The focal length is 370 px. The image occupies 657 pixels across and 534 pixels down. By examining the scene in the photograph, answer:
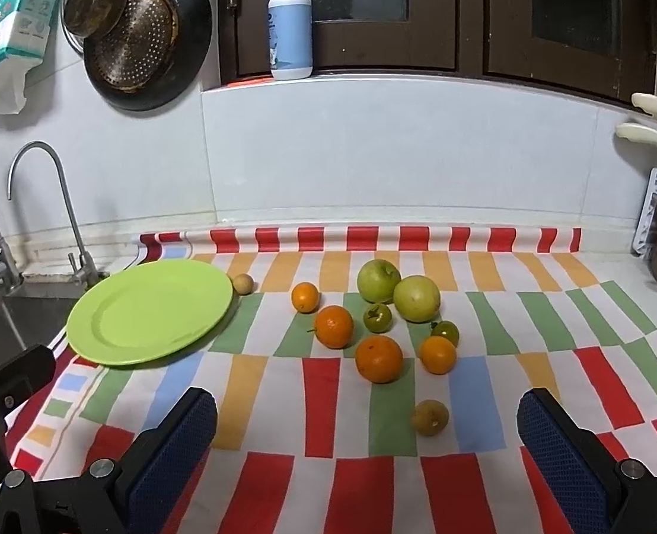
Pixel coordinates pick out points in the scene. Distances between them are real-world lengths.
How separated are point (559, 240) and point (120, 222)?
746mm

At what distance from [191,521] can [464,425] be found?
0.223 meters

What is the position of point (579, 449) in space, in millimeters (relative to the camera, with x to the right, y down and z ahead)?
(59, 43, 64)

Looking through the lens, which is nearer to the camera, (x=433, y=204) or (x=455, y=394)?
(x=455, y=394)

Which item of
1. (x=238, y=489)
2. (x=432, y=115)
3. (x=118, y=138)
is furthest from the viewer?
(x=118, y=138)

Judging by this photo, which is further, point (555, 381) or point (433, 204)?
point (433, 204)

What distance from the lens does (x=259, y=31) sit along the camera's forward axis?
0.476 m

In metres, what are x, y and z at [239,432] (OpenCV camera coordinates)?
(-0.075, 0.133, 0.269)

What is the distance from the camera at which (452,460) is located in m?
0.232

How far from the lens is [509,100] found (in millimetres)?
431

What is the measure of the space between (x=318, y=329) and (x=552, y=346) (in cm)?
24.7

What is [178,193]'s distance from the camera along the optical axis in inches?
21.53

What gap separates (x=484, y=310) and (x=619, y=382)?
0.586ft

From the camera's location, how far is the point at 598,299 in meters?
0.379

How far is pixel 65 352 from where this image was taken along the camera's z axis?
0.357 meters

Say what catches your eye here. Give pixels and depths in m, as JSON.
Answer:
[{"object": "empty green plate", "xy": [152, 310], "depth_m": 0.422}, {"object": "soap bottle", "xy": [292, 31], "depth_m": 0.423}, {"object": "brown fruit", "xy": [429, 416], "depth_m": 0.248}]

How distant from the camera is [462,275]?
461 mm

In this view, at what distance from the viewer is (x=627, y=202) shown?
47.0 centimetres
